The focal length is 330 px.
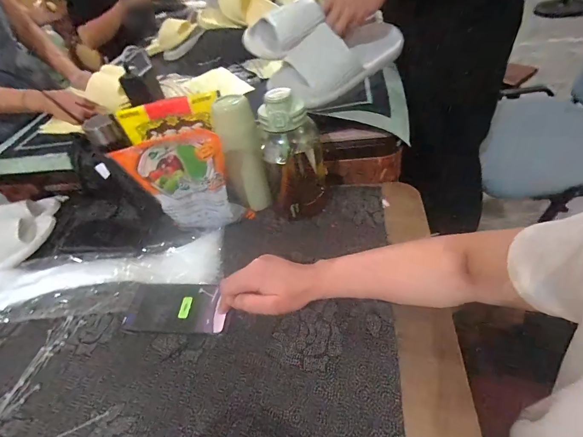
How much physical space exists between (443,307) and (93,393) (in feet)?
1.520

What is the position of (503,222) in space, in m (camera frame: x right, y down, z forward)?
(0.868, 0.017, 1.345)

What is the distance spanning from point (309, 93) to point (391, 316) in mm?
405

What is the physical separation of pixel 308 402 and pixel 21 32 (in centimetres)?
116.9

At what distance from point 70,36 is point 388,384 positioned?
2.249 m

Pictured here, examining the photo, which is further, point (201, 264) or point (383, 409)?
point (201, 264)

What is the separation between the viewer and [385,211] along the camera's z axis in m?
0.582

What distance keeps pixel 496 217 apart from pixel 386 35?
1024 mm

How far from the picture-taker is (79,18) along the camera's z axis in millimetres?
1663

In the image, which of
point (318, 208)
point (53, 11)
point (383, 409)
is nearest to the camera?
point (383, 409)

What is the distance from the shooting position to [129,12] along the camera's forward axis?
1498 millimetres

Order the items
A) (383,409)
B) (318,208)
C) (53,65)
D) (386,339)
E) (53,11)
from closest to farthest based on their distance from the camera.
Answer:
1. (383,409)
2. (386,339)
3. (318,208)
4. (53,65)
5. (53,11)

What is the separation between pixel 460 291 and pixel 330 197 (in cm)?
27.5

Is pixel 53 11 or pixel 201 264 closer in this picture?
pixel 201 264

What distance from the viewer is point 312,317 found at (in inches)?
17.67

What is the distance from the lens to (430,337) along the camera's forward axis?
1.308 feet

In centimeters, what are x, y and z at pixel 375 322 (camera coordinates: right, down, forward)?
(10.9, 13.5, 42.7)

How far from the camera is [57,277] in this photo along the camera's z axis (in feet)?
1.856

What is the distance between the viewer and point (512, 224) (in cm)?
134.5

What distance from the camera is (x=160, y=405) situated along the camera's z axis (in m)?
0.402

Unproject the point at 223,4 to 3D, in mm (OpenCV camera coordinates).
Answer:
(-205, -646, 989)

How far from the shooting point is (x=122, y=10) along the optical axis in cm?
149.6

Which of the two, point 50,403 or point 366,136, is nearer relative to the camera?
point 50,403
